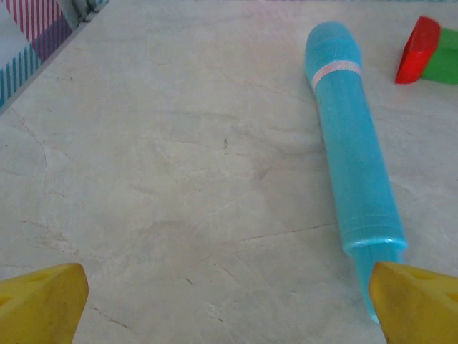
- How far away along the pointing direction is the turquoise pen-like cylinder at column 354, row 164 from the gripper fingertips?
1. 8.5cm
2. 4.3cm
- 1
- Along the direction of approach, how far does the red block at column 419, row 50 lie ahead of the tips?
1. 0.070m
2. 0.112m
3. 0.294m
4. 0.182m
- 4
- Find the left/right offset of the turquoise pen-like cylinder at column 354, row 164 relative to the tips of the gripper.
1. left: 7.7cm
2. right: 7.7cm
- 2
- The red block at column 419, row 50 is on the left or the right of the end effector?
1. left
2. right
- 2
